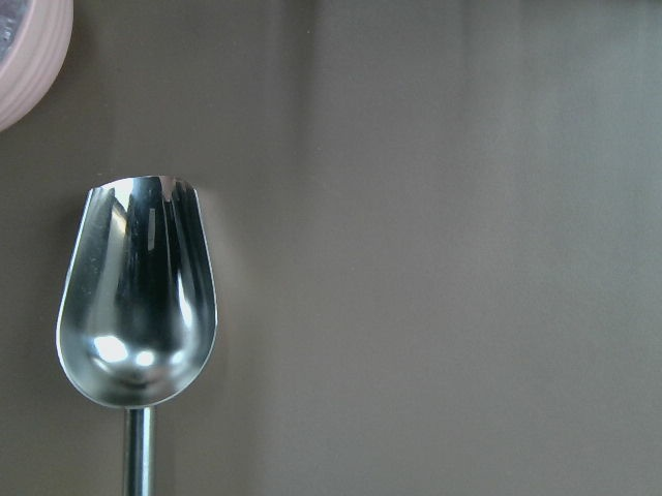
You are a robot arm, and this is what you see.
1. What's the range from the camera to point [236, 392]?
32.9 centimeters
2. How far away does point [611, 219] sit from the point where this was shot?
33.0 centimeters
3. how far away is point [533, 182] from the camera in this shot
32.9 centimeters
